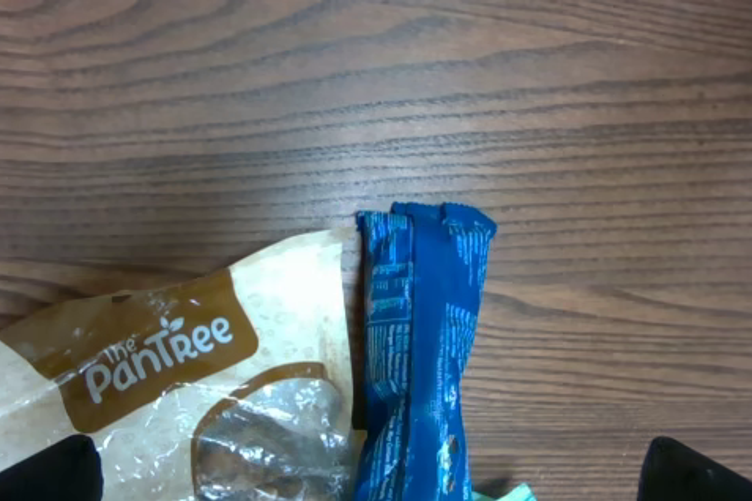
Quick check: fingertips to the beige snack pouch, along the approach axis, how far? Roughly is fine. 3 in
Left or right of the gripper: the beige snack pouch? left
